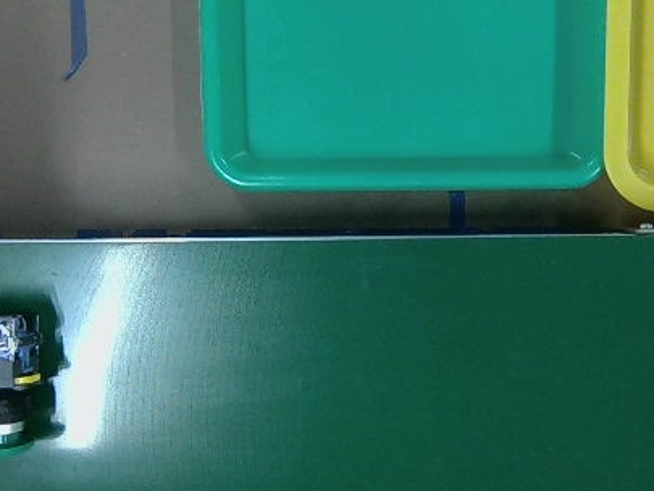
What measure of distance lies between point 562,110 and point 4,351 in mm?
364

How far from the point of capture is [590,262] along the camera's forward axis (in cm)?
40.9

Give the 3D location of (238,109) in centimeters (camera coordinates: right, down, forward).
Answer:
(-5.6, -8.7, 48.7)

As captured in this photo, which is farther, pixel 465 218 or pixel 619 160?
pixel 465 218

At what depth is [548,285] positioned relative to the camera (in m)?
0.41

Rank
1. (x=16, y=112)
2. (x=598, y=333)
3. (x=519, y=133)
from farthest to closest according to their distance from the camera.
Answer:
(x=16, y=112)
(x=519, y=133)
(x=598, y=333)

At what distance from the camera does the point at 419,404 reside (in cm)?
42.4

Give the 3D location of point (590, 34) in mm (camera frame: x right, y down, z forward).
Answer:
(163, -131, 454)

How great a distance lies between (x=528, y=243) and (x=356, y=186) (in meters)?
0.11

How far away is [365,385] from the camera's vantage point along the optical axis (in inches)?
16.82

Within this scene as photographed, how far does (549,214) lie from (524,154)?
0.138ft

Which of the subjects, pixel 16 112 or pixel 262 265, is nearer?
pixel 262 265

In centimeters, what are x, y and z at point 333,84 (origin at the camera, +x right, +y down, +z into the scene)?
(0.4, -10.3, 48.4)

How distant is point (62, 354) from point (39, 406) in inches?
1.32

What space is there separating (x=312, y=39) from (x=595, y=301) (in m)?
0.24

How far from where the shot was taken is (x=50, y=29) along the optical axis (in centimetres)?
50.3

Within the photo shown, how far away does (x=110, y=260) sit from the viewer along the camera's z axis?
0.44m

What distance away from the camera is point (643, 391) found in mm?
410

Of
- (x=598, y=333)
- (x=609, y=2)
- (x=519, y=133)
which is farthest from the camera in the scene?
(x=519, y=133)

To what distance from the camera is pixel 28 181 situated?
0.51m

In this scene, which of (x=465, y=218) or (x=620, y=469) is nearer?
(x=620, y=469)

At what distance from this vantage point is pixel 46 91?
50.6cm

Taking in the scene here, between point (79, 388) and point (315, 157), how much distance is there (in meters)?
0.20
